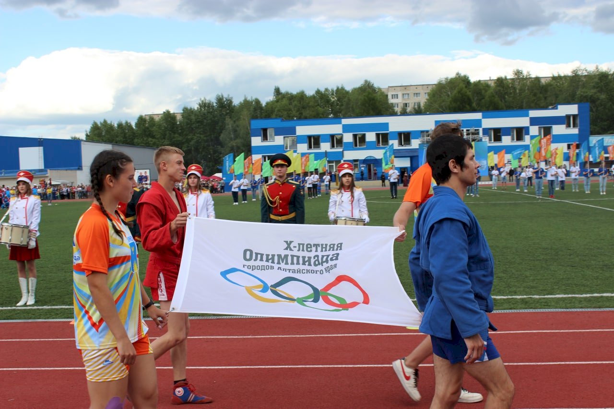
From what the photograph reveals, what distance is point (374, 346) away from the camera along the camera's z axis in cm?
636

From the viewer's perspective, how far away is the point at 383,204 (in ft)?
99.1

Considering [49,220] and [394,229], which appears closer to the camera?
[394,229]

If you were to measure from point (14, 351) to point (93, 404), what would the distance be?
4.29 m

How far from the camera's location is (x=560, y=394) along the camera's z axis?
4.80m

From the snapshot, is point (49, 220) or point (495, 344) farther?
point (49, 220)

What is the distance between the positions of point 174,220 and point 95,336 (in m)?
1.45

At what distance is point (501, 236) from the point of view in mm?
15789

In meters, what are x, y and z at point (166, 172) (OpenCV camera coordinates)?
(-1.14, -0.26, 4.69)

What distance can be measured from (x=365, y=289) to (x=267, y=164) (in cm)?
4060

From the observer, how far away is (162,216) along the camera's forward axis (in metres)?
4.61

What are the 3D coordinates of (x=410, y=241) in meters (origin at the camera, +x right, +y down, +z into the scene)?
(2.90, 1.04, 16.14)

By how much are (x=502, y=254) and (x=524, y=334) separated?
21.1 ft

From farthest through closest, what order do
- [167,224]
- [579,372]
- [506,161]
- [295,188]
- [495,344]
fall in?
[506,161] → [295,188] → [495,344] → [579,372] → [167,224]

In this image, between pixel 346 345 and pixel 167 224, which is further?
pixel 346 345

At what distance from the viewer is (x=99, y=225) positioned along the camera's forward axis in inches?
120

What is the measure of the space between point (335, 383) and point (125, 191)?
9.61 ft

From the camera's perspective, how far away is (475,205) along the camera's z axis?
27.4 m

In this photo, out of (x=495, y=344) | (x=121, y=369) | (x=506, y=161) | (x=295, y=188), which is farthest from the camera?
(x=506, y=161)

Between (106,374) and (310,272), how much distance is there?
2.20 metres

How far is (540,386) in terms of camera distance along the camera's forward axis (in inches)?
198

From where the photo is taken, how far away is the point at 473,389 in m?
5.00

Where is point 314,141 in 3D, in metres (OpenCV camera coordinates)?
(0.99, -7.83, 72.12)
